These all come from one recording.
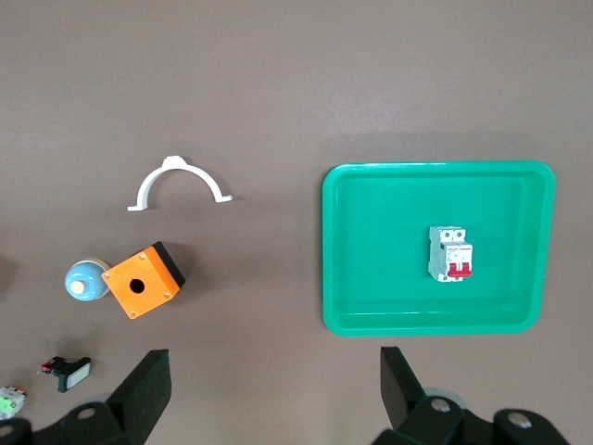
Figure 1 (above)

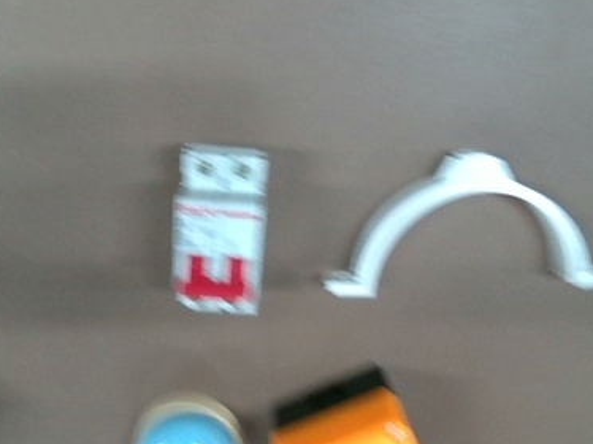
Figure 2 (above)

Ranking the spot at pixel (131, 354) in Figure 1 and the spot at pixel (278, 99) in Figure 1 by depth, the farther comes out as the spot at pixel (131, 354) in Figure 1.
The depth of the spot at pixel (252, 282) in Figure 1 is 56.4 cm.
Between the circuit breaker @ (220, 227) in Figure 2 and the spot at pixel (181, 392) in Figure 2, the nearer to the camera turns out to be the circuit breaker @ (220, 227) in Figure 2.
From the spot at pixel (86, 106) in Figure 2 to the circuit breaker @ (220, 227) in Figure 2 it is 10.7 cm.
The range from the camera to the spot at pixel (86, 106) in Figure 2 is 31.4 cm.
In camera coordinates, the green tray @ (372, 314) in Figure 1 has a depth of 57.1 cm.
